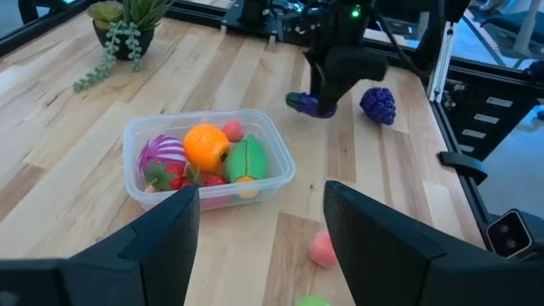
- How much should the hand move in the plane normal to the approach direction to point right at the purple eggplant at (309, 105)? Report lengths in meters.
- To line the gripper up with the purple eggplant at (309, 105) in its own frame, it should move 0.101 m right and 0.053 m down.
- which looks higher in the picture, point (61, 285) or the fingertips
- The fingertips are higher in the picture.
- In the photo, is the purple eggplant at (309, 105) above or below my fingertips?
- In the photo, the purple eggplant at (309, 105) is above the fingertips.
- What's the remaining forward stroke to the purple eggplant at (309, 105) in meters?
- The purple eggplant at (309, 105): 0.352 m.
